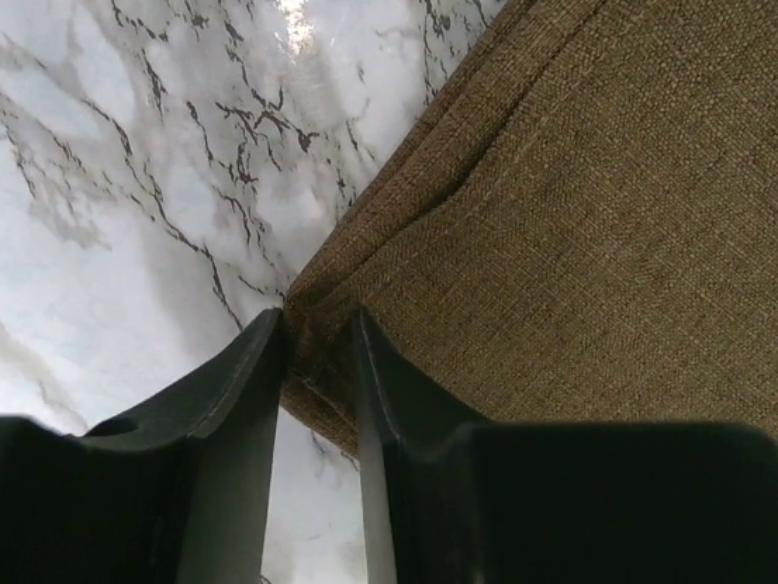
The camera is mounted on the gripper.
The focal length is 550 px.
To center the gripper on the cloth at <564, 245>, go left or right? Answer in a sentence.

Relative to my fingers, the cloth at <564, 245> is on my right.

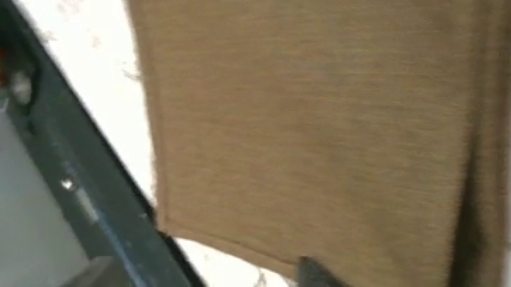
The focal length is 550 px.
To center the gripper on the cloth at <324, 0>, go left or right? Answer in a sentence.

Relative to my fingers, the cloth at <324, 0> is on my right.

